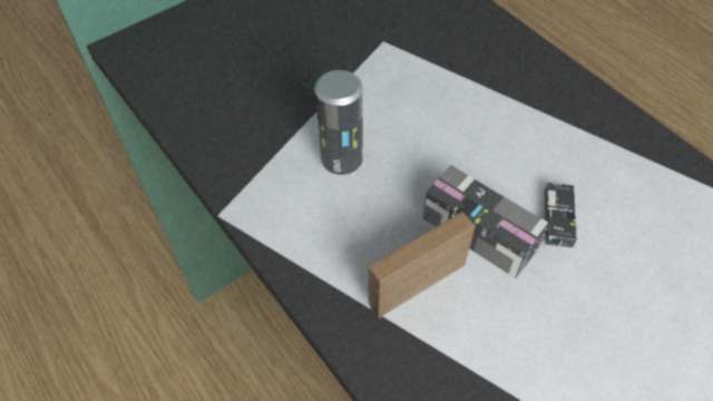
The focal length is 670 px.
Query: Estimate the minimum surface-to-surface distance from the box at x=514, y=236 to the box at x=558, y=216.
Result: About 0.4 inches
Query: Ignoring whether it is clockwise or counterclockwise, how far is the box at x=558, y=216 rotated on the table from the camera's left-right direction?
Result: About 82 degrees
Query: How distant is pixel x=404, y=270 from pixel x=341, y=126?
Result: About 7.4 inches
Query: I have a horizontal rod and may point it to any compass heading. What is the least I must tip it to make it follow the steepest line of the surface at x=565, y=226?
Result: About 0 degrees
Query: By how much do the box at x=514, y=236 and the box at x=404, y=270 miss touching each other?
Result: About 0.6 inches
